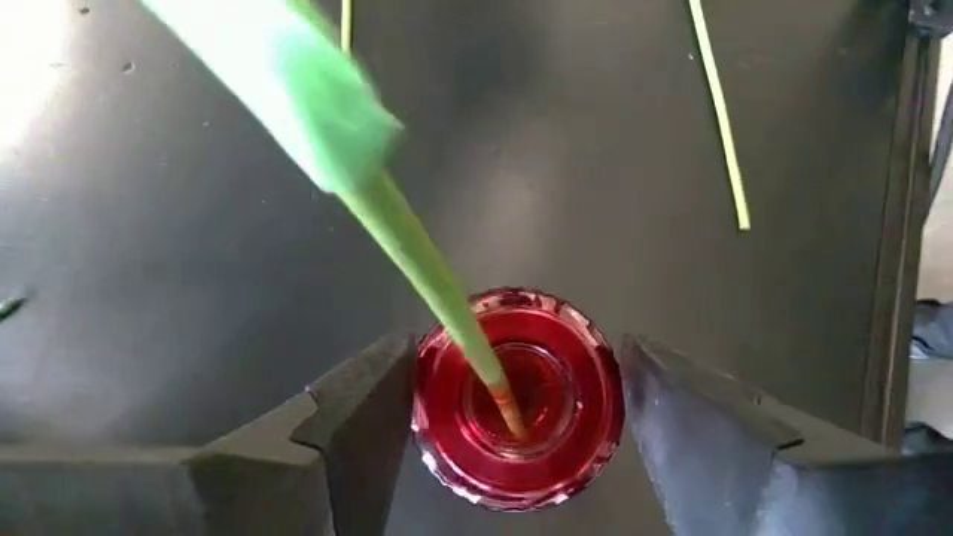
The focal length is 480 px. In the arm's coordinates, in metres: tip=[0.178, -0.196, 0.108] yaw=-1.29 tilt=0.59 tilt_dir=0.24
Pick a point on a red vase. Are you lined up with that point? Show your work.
Red vase: at (587, 371)
Going straight down, the gripper lands at: (524, 356)
Offset right in the picture ≈ 0.012 m
Offset up in the picture ≈ -0.003 m
Picture right, in the arm's axes = (cos(yaw), sin(yaw)) = (cos(-1.29), sin(-1.29)) = (0.277, -0.961)
Picture up, in the arm's axes = (-sin(yaw), cos(yaw)) = (0.961, 0.277)
Move = offset right × picture right + offset up × picture up = 0.012 × (0.277, -0.961) + (-0.003) × (0.961, 0.277) = (0.000, -0.012) m
Goal = tip + move = (0.178, -0.196) + (0.000, -0.012) = (0.178, -0.208) m
Length of the move = √(0.000² + (-0.012)²) = 0.012 m
Lined up (within 0.02 m)? 0.012 < 0.02, so yes
